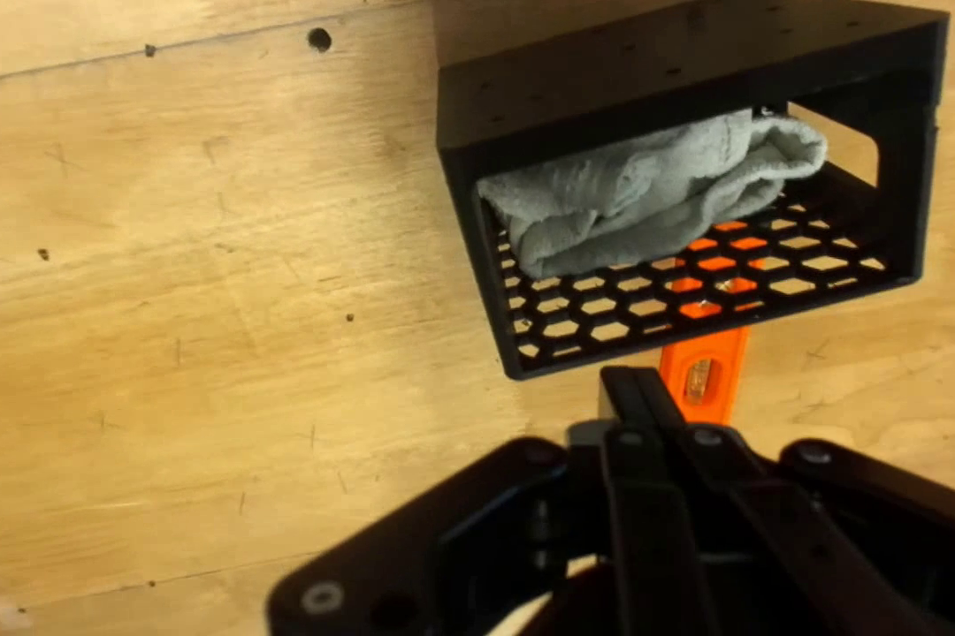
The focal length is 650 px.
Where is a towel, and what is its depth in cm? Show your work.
Position in the image: (611, 206)
Edges: (508, 234), (825, 151)
Span in the image = √((825 − 508)² + (234 − 151)²) = 328 px
True span ≈ 11.8 cm
Depth = focal length × true span / span in the image = 650 × 11.8 / 328 = 23.4 cm
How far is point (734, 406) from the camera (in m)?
0.396
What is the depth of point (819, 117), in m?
0.309
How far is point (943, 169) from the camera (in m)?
0.330
